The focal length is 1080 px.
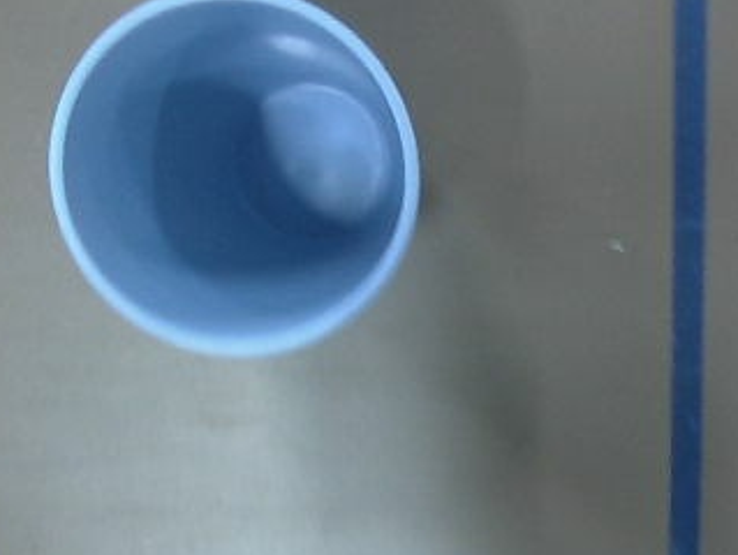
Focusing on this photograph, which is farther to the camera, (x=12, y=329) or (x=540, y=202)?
(x=12, y=329)

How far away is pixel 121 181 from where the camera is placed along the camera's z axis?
0.865 ft

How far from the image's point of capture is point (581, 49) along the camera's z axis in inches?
12.75

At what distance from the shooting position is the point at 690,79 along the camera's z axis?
32.2 centimetres

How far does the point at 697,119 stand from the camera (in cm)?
32.3

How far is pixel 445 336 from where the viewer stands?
1.118 ft

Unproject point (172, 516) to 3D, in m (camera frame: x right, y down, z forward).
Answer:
(-0.065, 0.079, 0.359)

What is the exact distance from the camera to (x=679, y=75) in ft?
1.056

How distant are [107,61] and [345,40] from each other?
5.5cm

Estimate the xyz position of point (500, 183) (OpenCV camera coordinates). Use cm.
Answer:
(4.0, -2.9, 33.2)

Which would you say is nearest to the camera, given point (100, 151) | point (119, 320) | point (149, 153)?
point (100, 151)

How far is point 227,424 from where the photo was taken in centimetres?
35.2

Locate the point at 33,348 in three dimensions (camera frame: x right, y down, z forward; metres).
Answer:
(-0.108, 0.023, 0.355)

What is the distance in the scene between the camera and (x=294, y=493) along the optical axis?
353 mm

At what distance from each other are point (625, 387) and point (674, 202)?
2.35 inches

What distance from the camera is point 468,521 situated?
34.9cm

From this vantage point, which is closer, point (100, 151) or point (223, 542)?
point (100, 151)

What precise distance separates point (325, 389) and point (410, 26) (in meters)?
0.116

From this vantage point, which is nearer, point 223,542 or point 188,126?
point 188,126

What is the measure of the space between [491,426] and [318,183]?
0.309 ft

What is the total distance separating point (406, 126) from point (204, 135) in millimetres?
78

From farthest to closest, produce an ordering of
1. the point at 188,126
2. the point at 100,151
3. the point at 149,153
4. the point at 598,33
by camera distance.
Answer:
the point at 598,33 > the point at 188,126 > the point at 149,153 > the point at 100,151

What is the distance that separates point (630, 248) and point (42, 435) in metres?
0.199
